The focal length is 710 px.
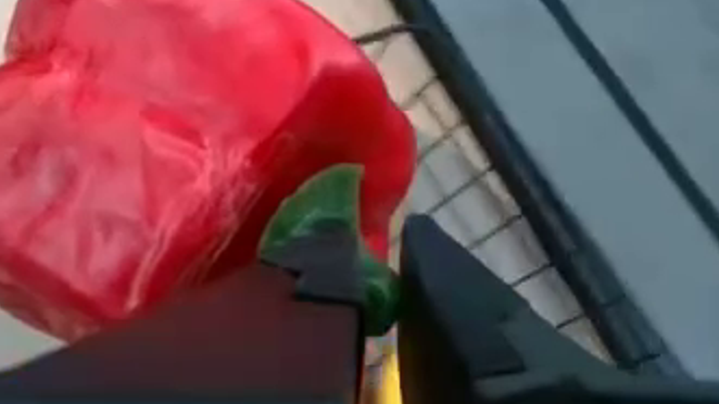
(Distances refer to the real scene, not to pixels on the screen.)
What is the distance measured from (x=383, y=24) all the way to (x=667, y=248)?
1.357 meters

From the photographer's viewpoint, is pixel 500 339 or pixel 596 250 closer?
pixel 500 339

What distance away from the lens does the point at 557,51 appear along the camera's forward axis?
1854 millimetres

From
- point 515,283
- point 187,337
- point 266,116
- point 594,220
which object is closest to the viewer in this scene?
point 187,337

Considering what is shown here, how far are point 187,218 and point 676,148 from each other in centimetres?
193.0

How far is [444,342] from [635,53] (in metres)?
2.076

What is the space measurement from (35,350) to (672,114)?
1.864 metres

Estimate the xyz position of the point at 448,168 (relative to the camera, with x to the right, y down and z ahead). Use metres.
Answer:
(0.060, -0.024, 0.501)

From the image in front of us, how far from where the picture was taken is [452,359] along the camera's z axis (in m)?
0.072

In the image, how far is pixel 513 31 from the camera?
1829mm

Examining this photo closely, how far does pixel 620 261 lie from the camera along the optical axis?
63.94 inches

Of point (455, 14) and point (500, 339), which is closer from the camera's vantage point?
point (500, 339)

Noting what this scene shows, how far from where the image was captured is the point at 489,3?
1.840 m

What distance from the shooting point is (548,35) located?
1.869 metres

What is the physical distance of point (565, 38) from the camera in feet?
6.219

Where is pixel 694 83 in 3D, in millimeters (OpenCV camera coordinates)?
(901, -326, 2000)

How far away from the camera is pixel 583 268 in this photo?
0.488 metres

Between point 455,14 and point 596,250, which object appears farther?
point 455,14

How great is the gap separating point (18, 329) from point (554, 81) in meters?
1.636

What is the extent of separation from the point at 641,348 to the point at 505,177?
140 millimetres

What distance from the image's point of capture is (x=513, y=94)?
1.731 metres

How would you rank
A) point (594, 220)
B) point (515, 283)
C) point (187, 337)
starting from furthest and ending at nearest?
point (594, 220) > point (515, 283) > point (187, 337)

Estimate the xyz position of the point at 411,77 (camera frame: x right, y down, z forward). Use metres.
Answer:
(0.037, -0.094, 0.528)
